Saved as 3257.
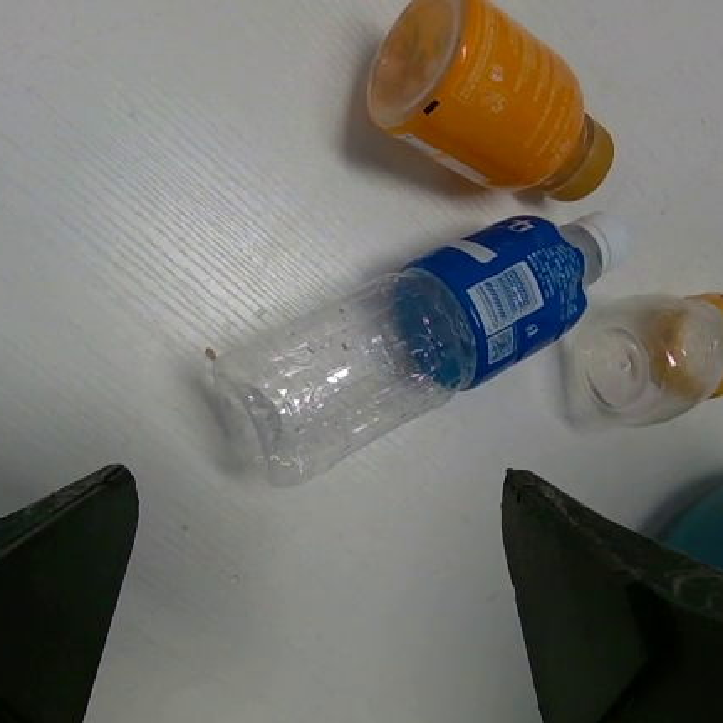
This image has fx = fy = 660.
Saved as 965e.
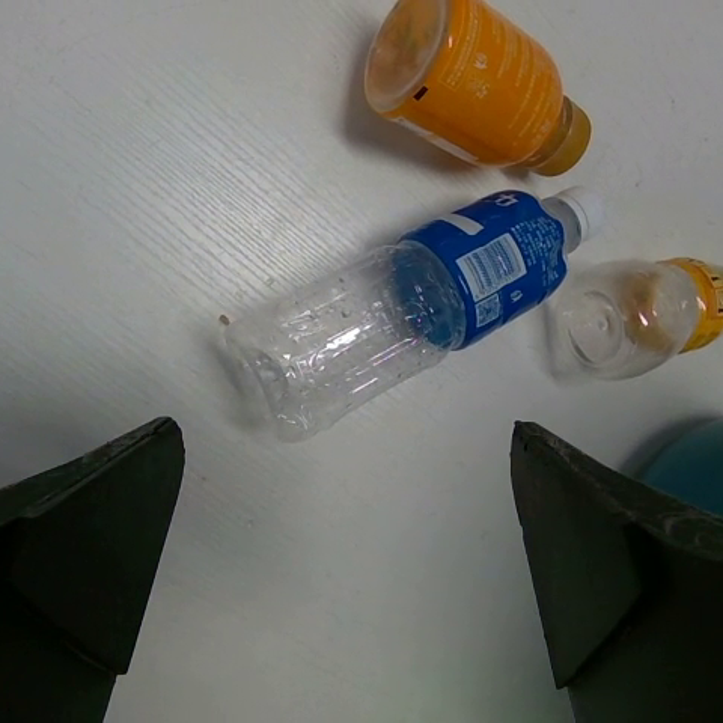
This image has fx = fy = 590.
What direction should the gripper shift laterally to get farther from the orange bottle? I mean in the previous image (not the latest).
Left.
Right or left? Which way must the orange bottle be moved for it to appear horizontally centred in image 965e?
Left.
